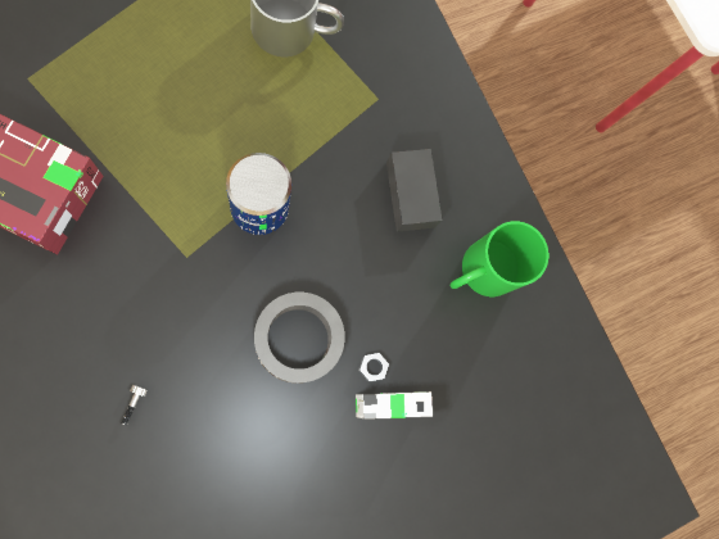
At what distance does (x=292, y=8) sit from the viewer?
3.130 ft

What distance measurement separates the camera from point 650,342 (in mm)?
1728

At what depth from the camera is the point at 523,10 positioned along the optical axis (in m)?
1.84

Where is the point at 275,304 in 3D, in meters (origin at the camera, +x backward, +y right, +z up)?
(-0.840, -0.100, -0.042)

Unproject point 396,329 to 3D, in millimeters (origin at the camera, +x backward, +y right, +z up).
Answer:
(-903, 47, -77)

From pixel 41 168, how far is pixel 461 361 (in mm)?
557

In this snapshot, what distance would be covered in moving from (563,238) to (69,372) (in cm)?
125.5

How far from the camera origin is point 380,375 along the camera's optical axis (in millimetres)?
873

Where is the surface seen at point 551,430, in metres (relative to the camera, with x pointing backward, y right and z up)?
(-0.908, 0.247, -0.207)

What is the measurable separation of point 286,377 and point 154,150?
338mm

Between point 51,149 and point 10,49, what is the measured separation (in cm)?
19.1

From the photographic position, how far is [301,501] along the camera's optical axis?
852 millimetres

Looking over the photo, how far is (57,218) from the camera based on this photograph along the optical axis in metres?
0.81

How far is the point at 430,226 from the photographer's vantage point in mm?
920

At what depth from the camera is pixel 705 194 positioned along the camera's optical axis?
71.49 inches

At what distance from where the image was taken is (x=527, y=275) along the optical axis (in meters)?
0.89
